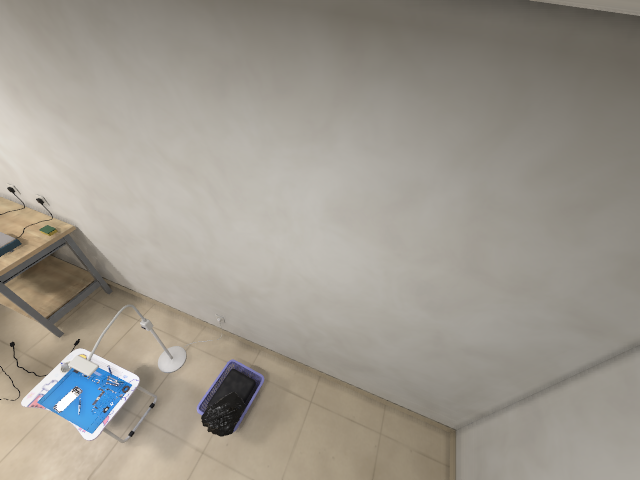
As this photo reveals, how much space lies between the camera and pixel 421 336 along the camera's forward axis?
151.0cm

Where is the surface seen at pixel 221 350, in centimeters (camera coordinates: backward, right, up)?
(-247.9, -90.7, -101.7)

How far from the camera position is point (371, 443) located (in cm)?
209.6

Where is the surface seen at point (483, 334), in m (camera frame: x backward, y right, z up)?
(-1.320, 0.801, -0.463)

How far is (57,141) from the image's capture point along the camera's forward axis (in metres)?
1.538

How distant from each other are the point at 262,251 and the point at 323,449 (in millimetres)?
1645

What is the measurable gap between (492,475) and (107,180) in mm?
2879

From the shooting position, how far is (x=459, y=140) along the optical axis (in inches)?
31.87

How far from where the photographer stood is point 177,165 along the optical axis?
131.5cm

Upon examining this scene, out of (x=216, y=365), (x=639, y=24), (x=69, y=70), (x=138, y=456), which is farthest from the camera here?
(x=216, y=365)

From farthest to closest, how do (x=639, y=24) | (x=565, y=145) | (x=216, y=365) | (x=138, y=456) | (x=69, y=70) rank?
(x=216, y=365) > (x=138, y=456) > (x=69, y=70) > (x=565, y=145) > (x=639, y=24)

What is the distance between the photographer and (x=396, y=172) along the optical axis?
0.944m

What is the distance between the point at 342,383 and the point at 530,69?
238.0 centimetres

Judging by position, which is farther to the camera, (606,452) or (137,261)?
(137,261)

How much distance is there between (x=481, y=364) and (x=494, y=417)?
582 mm

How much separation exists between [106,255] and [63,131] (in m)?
1.274

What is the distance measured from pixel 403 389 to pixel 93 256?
2943 mm

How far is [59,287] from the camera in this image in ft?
8.186

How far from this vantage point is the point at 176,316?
8.751 ft

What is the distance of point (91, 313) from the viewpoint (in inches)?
102.48

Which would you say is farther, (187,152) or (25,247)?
(25,247)

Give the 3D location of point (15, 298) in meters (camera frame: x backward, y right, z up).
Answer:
(-2.003, -2.265, -0.435)

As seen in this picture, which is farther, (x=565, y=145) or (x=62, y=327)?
(x=62, y=327)
